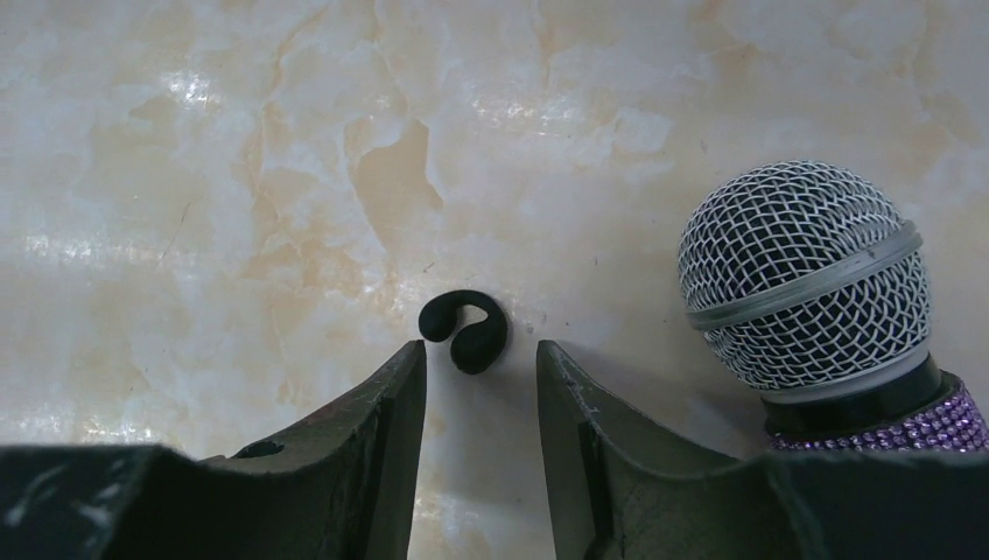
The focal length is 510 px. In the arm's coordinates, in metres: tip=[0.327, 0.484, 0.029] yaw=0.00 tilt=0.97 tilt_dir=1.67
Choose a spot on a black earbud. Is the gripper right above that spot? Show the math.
Black earbud: pixel (478, 343)
Going straight down, the gripper lands at: (481, 352)
Offset right in the picture ≈ -0.001 m
Offset up in the picture ≈ 0.002 m
Picture right, in the arm's axes = (cos(yaw), sin(yaw)) = (cos(0.00), sin(0.00)) = (1.000, 0.000)
Picture up, in the arm's axes = (-sin(yaw), cos(yaw)) = (0.000, 1.000)
Move = offset right × picture right + offset up × picture up = -0.001 × (1.000, 0.000) + 0.002 × (0.000, 1.000) = (-0.001, 0.002) m
Goal = tip + move = (0.327, 0.484) + (-0.001, 0.002) = (0.326, 0.486) m
Distance to move = √((-0.001)² + 0.002²) = 0.002 m
Lined up (within 0.02 m)? 0.002 < 0.02, so yes
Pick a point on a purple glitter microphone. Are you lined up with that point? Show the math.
Purple glitter microphone: pixel (805, 273)
Going straight down, the gripper lands at: (481, 352)
Offset right in the picture ≈ 0.071 m
Offset up in the picture ≈ 0.017 m
Picture right, in the arm's axes = (cos(yaw), sin(yaw)) = (cos(0.00), sin(0.00)) = (1.000, 0.000)
Picture up, in the arm's axes = (-sin(yaw), cos(yaw)) = (0.000, 1.000)
Move = offset right × picture right + offset up × picture up = 0.071 × (1.000, 0.000) + 0.017 × (0.000, 1.000) = (0.071, 0.017) m
Goal = tip + move = (0.327, 0.484) + (0.071, 0.017) = (0.398, 0.501) m
Distance to move = √(0.071² + 0.017²) = 0.073 m
Lined up (within 0.02 m)? 0.073 ≥ 0.02, so no
